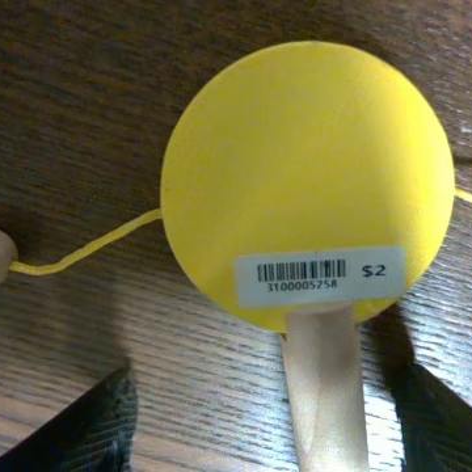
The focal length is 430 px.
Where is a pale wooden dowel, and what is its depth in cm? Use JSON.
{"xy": [321, 352], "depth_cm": 7.7}
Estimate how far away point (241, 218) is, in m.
0.072
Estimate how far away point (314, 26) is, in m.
0.074
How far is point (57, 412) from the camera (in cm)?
9.9
